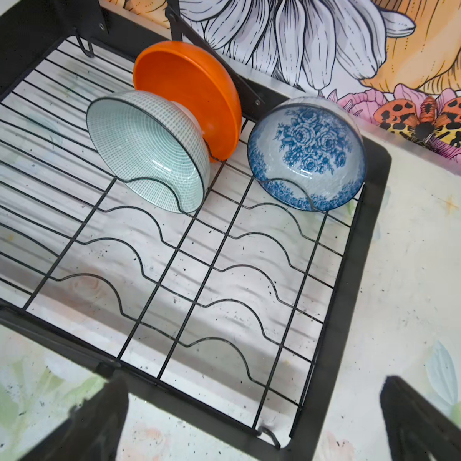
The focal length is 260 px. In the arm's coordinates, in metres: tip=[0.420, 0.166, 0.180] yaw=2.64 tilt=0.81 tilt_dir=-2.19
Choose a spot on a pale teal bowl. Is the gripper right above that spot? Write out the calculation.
Pale teal bowl: at (150, 147)
Where the gripper would land: (231, 360)
Error right in the picture ≈ -0.089 m
Error up in the picture ≈ 0.191 m
Picture right, in the arm's axes = (cos(yaw), sin(yaw)) = (cos(2.64), sin(2.64)) = (-0.877, 0.481)
Picture up, in the arm's axes = (-sin(yaw), cos(yaw)) = (-0.481, -0.877)
Move = error right · picture right + error up · picture up = -0.089 · (-0.877, 0.481) + 0.191 · (-0.481, -0.877) = (-0.014, -0.210) m
Target = tip + move = (0.420, 0.166) + (-0.014, -0.210) = (0.406, -0.044) m
Distance to move = √((-0.014)² + (-0.210)²) = 0.210 m
Lined up (within 0.02 m)? 0.210 ≥ 0.02, so no
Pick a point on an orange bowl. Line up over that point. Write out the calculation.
Orange bowl: at (189, 91)
Where the gripper would land: (231, 360)
Error right in the picture ≈ -0.051 m
Error up in the picture ≈ 0.239 m
Picture right, in the arm's axes = (cos(yaw), sin(yaw)) = (cos(2.64), sin(2.64)) = (-0.877, 0.481)
Picture up, in the arm's axes = (-sin(yaw), cos(yaw)) = (-0.481, -0.877)
Move = error right · picture right + error up · picture up = -0.051 · (-0.877, 0.481) + 0.239 · (-0.481, -0.877) = (-0.070, -0.234) m
Target = tip + move = (0.420, 0.166) + (-0.070, -0.234) = (0.350, -0.068) m
Distance to move = √((-0.070)² + (-0.234)²) = 0.244 m
Already lined up (within 0.02 m)? 0.244 ≥ 0.02, so no
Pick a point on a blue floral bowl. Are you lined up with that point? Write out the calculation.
Blue floral bowl: at (309, 156)
Where the gripper would land: (231, 360)
Error right in the picture ≈ 0.083 m
Error up in the picture ≈ 0.202 m
Picture right, in the arm's axes = (cos(yaw), sin(yaw)) = (cos(2.64), sin(2.64)) = (-0.877, 0.481)
Picture up, in the arm's axes = (-sin(yaw), cos(yaw)) = (-0.481, -0.877)
Move = error right · picture right + error up · picture up = 0.083 · (-0.877, 0.481) + 0.202 · (-0.481, -0.877) = (-0.170, -0.137) m
Target = tip + move = (0.420, 0.166) + (-0.170, -0.137) = (0.250, 0.029) m
Distance to move = √((-0.170)² + (-0.137)²) = 0.218 m
Lined up (within 0.02 m)? 0.218 ≥ 0.02, so no
